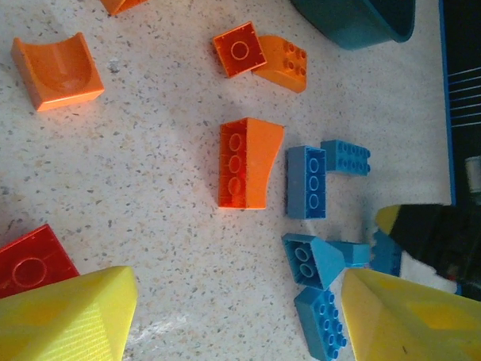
<question>If paper is unrolled rightward across the image from beyond both, which of the red lego @ column 32, row 262 or the tall orange wedge-shaped plastic brick @ column 251, row 142 vanishes under it first?</question>
<answer>the red lego</answer>
<question>If the image were cropped to keep only x < width / 2, would the red lego @ column 32, row 262 be cut out?</question>
<answer>no</answer>
<question>In 'the tall orange wedge-shaped plastic brick @ column 251, row 142 is ___ the camera than the red lego @ column 32, row 262', which phrase, farther from or closer to, would make the sentence right?</question>
<answer>farther from</answer>
<question>Making a collage where they overlap and the real depth order is kept, which of the red lego @ column 32, row 262 or the tall orange wedge-shaped plastic brick @ column 251, row 142 goes behind?</question>
<answer>the tall orange wedge-shaped plastic brick</answer>
